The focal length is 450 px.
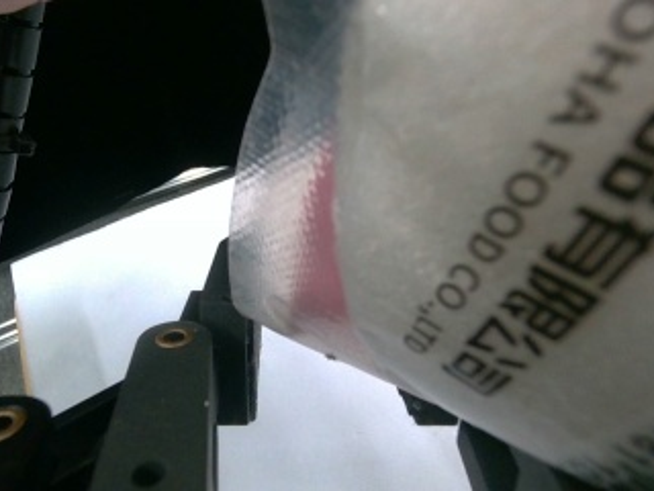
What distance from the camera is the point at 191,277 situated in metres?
0.28

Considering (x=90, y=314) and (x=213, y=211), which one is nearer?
(x=90, y=314)

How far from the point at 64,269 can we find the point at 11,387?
35.88 inches

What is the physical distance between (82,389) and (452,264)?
23.8 centimetres

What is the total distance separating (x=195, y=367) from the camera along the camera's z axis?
6.8 centimetres

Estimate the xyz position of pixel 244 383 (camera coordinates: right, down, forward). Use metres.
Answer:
(-0.016, 0.027, 0.084)

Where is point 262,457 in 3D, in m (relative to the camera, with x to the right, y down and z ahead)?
(-0.030, 0.097, 0.202)

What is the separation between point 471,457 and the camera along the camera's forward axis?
7.3cm

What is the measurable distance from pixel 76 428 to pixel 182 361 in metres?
0.02

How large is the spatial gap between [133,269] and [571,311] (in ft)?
0.92

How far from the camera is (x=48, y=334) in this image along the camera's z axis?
0.25 meters

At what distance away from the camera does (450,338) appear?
5.5 centimetres

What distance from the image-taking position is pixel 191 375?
6.7 cm

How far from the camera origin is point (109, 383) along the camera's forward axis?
0.23 metres

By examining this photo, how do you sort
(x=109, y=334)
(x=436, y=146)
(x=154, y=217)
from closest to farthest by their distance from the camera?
1. (x=436, y=146)
2. (x=109, y=334)
3. (x=154, y=217)

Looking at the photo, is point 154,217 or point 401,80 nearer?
point 401,80

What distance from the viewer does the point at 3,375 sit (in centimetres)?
96.4

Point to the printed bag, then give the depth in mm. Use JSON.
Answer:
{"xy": [487, 185], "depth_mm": 45}
